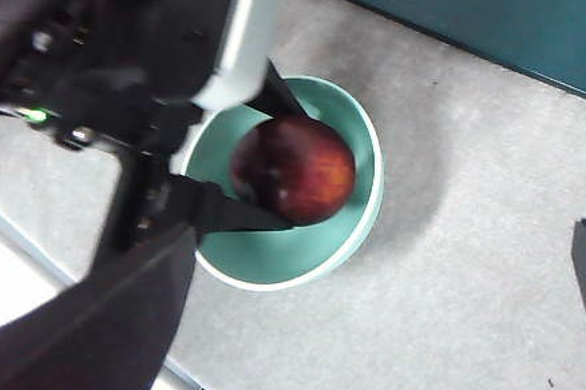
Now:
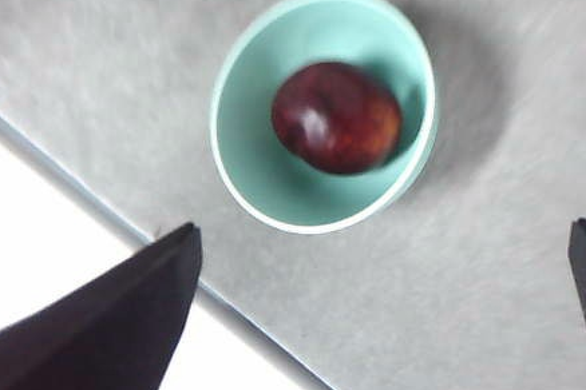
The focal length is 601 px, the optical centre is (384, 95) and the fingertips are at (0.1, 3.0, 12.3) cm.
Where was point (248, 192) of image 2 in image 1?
[204, 250]
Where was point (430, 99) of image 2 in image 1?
[377, 171]
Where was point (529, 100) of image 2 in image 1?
[461, 178]
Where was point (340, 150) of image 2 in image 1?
[298, 195]
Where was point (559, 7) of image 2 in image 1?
[488, 98]
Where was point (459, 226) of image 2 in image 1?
[397, 290]
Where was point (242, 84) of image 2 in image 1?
[206, 154]
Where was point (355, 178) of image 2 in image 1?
[307, 236]
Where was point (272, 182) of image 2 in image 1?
[226, 244]
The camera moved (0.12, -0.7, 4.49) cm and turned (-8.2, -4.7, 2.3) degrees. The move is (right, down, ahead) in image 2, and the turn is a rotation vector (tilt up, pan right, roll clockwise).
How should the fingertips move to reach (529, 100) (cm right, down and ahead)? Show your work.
Same point in image 1: (461, 178)
Lens distortion: small, but the parallax is too slight for a reliable depth
Depth by eye ≈ 30.9 cm
Right of the camera = (x - centre x) · depth / focal length = (529 - 384) · 30.9 / 601 = 7.5 cm
Down from the camera = (y - centre y) · depth / focal length = (100 - 95) · 30.9 / 601 = 0.3 cm
Offset = (right, down, depth) - fingertips = (7.5, 0.3, 30.9) - (0.1, 3.0, 12.3) = (7.4, -2.7, 18.6) cm
Is that point where the fingertips would close? no
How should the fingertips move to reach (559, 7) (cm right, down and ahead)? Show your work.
Same point in image 1: (488, 98)
Lens distortion: small
With the camera's turn undone = (488, 98) rotated by (8.2, 4.7, -2.3) degrees = (539, 5)
Parallax in x = 539 - 559 = -20 px
Pixels from centre = 539 - 384 = 155 px
Depth = (focal length · move right - pixels from centre · move ahead) / parallax = (601 · 0.12 - 155 · 4.49) / (-20) = (72.12 - 695.95) / (-20) = -623.83 / (-20) = 31.2 cm
Right of the camera = (x - centre x) · depth / focal length = (559 - 384) · 31.2 / 601 = 9.1 cm
Down from the camera = (y - centre y) · depth / focal length = (7 - 95) · 31.2 / 601 = -4.6 cm
Offset = (right, down, depth) - fingertips = (9.1, -4.6, 31.2) - (0.1, 3.0, 12.3) = (9.0, -7.6, 18.9) cm
Is that point where the fingertips would close? no
